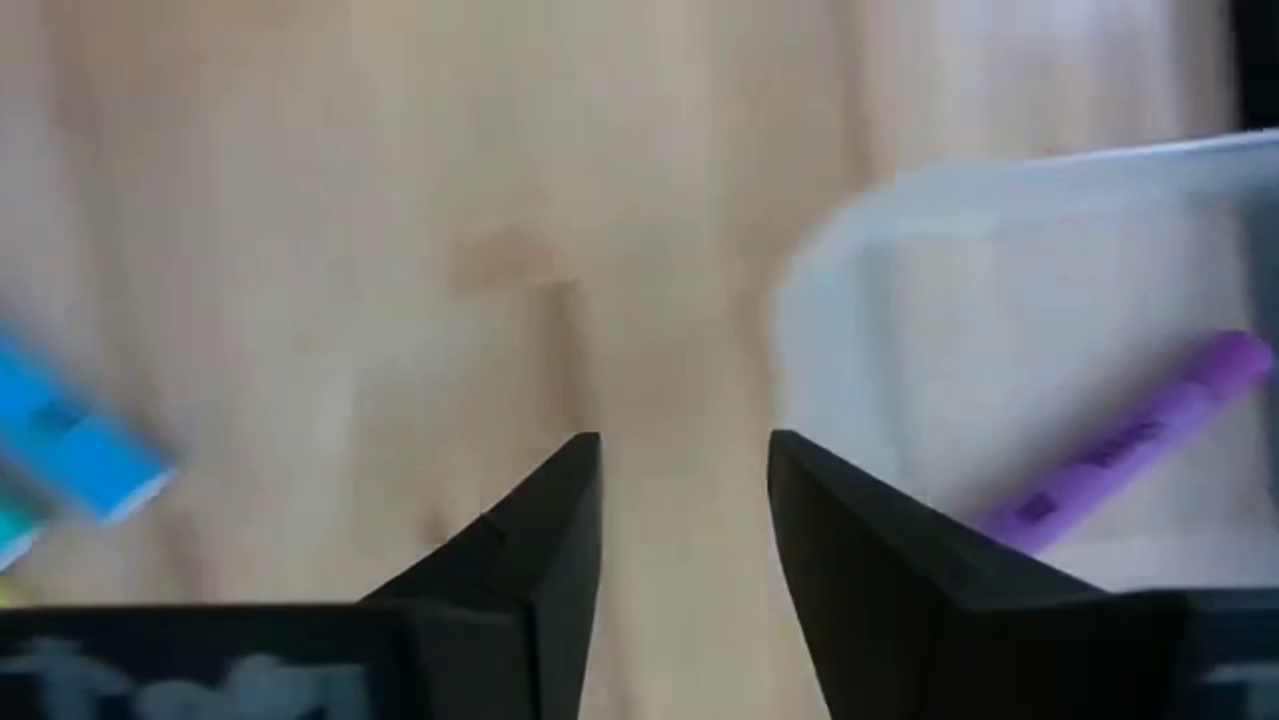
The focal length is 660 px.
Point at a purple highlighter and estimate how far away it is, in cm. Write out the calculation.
Position in the image: (1036, 517)
Opposite edges: (1112, 426), (1144, 467)
Size in the image = sqrt((1144 - 1112)^2 + (467 - 426)^2) = 52 px
Real size ≈ 1.5 cm
Distance = focal length * real size / size in the image = 660 * 1.5 / 52 = 19.0 cm
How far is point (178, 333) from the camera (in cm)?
17.2
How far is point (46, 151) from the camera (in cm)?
16.6
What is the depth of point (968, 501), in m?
0.208
